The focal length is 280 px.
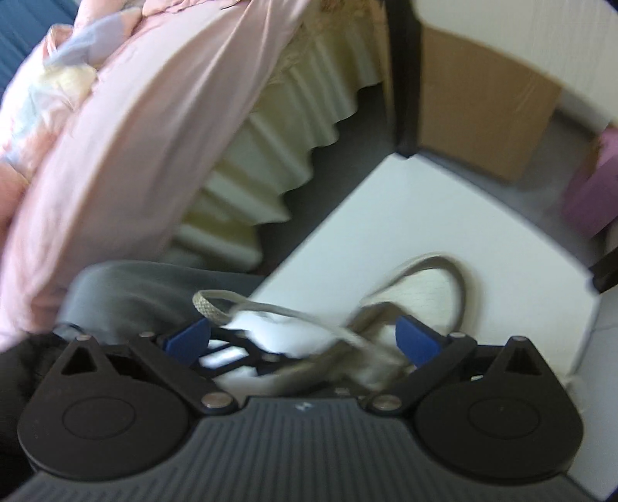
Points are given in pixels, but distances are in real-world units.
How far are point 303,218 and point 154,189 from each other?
0.467m

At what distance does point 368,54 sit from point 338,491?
0.850 metres

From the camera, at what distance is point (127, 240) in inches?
15.65

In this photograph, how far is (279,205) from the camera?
2.030 ft

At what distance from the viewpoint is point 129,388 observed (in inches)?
2.14

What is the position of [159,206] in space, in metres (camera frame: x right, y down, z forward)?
(-0.225, -0.069, 0.419)

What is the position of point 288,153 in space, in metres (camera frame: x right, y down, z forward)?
(-0.027, -0.203, 0.591)

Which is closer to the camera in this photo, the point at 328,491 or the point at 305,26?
the point at 328,491

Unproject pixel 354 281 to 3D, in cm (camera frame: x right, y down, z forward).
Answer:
(5.7, 3.5, 30.9)

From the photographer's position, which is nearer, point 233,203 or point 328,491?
point 328,491

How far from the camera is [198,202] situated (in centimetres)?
48.3

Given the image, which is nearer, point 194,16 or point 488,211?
point 488,211

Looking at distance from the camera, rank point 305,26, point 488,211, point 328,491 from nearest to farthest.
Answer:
point 328,491
point 488,211
point 305,26

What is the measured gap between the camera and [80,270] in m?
0.349

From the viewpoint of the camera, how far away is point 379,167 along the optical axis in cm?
35.1

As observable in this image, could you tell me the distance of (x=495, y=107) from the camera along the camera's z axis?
0.452 m

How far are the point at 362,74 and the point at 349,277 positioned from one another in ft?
2.102

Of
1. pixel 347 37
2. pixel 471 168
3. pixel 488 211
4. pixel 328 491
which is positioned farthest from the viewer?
pixel 471 168

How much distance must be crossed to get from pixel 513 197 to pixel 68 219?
999 mm

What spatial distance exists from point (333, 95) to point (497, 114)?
1.287ft

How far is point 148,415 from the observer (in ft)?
0.148

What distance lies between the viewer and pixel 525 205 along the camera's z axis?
0.630m

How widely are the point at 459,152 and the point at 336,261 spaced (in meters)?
0.577
